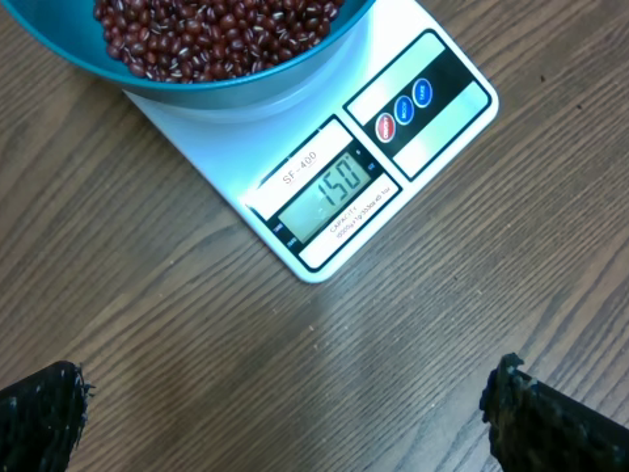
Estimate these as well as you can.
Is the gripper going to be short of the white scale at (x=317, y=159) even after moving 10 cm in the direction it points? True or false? True
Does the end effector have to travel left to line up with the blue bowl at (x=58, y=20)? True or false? True
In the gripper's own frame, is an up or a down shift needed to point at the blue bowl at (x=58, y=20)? Up
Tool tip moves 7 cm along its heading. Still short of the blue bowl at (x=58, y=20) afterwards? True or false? True
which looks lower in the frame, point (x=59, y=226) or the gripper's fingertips The gripper's fingertips
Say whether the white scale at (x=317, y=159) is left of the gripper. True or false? False
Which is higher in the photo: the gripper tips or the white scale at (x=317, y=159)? The white scale at (x=317, y=159)
